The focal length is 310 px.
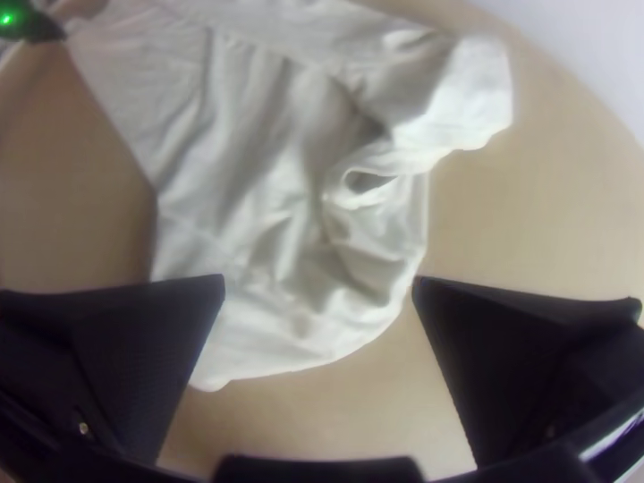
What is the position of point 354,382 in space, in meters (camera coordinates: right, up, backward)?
(0.024, -0.106, -0.213)

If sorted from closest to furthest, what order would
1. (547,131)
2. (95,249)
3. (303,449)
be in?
(303,449) < (95,249) < (547,131)

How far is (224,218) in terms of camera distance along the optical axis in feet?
0.77

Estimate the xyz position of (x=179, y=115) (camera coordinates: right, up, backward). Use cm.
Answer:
(-13.8, 11.7, -25.5)

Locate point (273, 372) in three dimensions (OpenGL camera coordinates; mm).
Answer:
(-34, -95, -205)

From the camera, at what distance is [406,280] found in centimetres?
20.7

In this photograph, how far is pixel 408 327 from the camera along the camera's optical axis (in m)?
0.22

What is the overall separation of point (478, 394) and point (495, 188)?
0.24 metres

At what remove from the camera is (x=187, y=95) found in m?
0.26

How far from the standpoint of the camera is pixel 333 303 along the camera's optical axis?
0.648 ft

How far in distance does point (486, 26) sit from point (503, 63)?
166 millimetres

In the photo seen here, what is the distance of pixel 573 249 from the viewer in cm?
24.1

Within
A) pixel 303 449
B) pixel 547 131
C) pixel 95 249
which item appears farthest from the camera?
pixel 547 131

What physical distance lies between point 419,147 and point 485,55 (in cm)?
13.2

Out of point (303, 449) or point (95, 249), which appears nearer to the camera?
point (303, 449)

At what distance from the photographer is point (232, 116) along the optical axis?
10.01 inches

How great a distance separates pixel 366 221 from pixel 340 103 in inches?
4.60

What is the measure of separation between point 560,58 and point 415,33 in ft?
1.30

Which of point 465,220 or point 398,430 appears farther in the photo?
point 465,220

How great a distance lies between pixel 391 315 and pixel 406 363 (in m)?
0.05

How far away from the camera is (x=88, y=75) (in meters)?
0.27

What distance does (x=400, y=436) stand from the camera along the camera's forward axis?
0.20 metres

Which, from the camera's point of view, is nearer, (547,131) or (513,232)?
(513,232)
